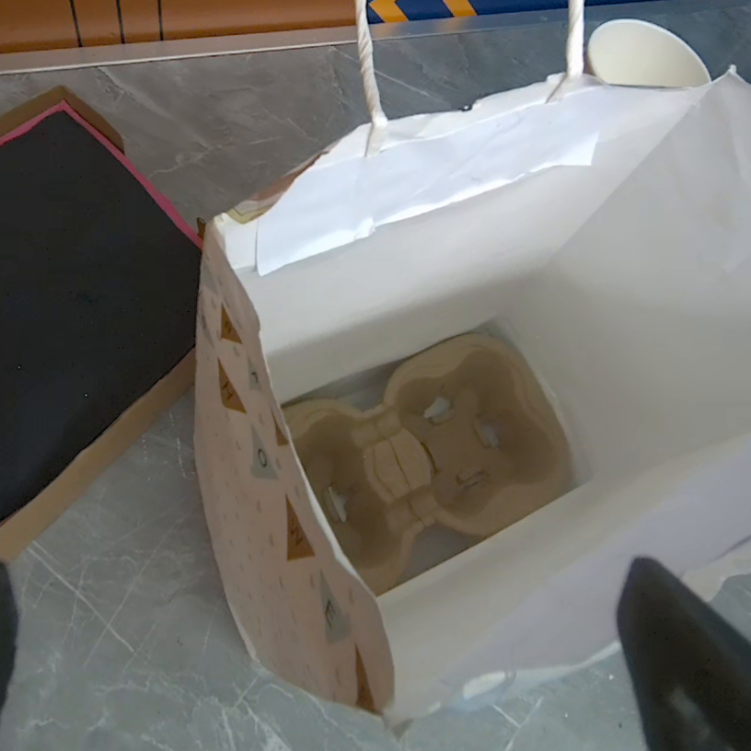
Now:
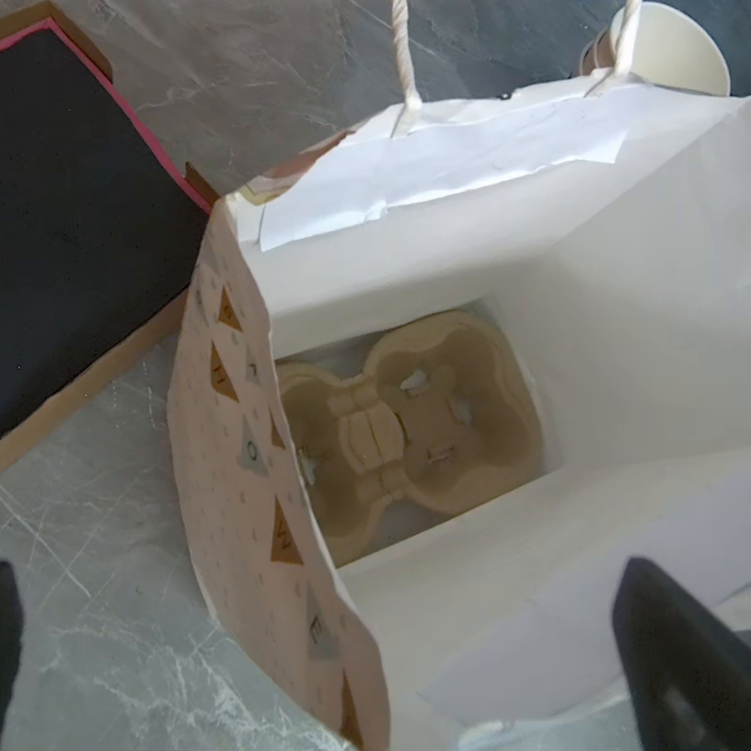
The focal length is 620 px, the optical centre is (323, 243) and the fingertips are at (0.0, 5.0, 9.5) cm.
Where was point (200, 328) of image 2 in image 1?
[207, 351]
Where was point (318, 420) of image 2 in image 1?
[343, 454]
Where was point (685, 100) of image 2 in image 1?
[646, 96]
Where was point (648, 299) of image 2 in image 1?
[649, 296]
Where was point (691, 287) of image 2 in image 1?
[687, 278]
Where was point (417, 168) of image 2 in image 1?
[397, 184]
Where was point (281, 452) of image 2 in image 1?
[285, 450]
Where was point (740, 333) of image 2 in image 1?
[735, 314]
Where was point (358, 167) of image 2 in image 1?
[338, 187]
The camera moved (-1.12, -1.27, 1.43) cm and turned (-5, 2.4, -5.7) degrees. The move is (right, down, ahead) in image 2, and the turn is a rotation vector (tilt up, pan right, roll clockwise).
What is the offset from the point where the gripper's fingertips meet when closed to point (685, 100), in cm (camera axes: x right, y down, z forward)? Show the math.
In image 1: (646, 96)
Lens distortion: small
With the camera's turn undone = (646, 96) rotated by (5, -2.4, 5.7) degrees = (636, 73)
Disparity in x = 636 − 685 = -49 px
Pixels from centre = 636 − 323 = 313 px
Depth = (focal length × move right − pixels from centre × move ahead) / disparity = (620 × (-1.12) − 313 × 1.43) / (-49) = (-694.4 − 447.59) / (-49) = -1141.99 / (-49) = 23.3 cm
Right of the camera ≈ 13.6 cm
Down from the camera ≈ -5.0 cm
From the fingertips = (right, down, depth) − fingertips = (13.6, -5.0, 23.3) − (0.0, 5.0, 9.5) = (13.6, -10.0, 13.8) cm
Would closing now pinch that exact spot? no
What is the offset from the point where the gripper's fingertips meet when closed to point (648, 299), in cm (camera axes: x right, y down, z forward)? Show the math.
In image 1: (649, 296)
Lens distortion: small
With the camera's turn undone = (649, 296) rotated by (5, -2.4, 5.7) degrees = (611, 271)
Disparity in x = 611 − 648 = -37 px
Pixels from centre = 611 − 323 = 288 px
Depth = (focal length × move right − pixels from centre × move ahead) / disparity = (620 × (-1.12) − 288 × 1.43) / (-37) = (-694.4 − 411.84) / (-37) = -1106.24 / (-37) = 29.9 cm
Right of the camera ≈ 15.7 cm
Down from the camera ≈ 2.5 cm
From the fingertips = (right, down, depth) − fingertips = (15.7, 2.5, 29.9) − (0.0, 5.0, 9.5) = (15.7, -2.5, 20.4) cm
Would closing now pinch that exact spot? no
